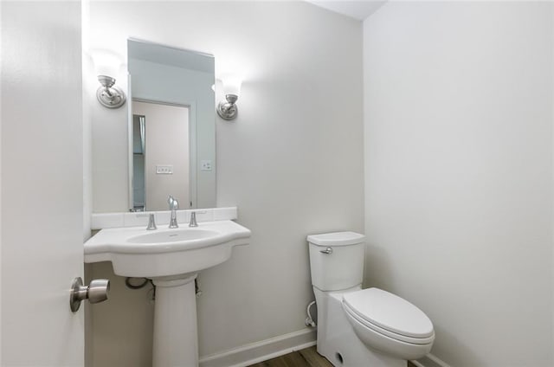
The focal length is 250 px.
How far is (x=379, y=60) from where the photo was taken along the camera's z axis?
1822 millimetres

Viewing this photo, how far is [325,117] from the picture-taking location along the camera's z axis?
5.95 ft

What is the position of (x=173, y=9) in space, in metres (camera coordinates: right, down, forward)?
(-0.59, -0.98, 1.39)

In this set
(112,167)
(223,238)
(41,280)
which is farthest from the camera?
(112,167)

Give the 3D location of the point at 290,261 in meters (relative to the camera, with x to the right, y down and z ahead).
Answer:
(0.09, 0.54, 1.70)

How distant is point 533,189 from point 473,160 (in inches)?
10.7

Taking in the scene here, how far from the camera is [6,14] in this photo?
26cm

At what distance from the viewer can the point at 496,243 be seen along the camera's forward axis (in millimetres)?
1195

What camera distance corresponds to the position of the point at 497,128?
3.90ft

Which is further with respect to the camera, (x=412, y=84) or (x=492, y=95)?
(x=412, y=84)

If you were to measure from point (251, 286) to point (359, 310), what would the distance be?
26.2 inches

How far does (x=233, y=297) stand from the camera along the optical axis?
1523mm

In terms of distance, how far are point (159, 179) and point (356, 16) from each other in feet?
6.18

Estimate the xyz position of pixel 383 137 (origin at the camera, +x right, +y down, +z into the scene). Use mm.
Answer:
(780, -338, 1792)

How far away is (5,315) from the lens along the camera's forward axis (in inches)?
10.2

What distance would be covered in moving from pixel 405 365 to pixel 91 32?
7.50 feet

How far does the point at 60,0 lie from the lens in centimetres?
43

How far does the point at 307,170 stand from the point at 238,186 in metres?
0.52

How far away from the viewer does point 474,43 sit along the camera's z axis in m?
1.27

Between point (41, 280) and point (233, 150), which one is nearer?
point (41, 280)

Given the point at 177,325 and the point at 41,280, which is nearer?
the point at 41,280

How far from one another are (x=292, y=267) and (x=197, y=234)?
74cm

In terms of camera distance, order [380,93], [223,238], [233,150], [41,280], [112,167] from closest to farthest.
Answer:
1. [41,280]
2. [223,238]
3. [112,167]
4. [233,150]
5. [380,93]
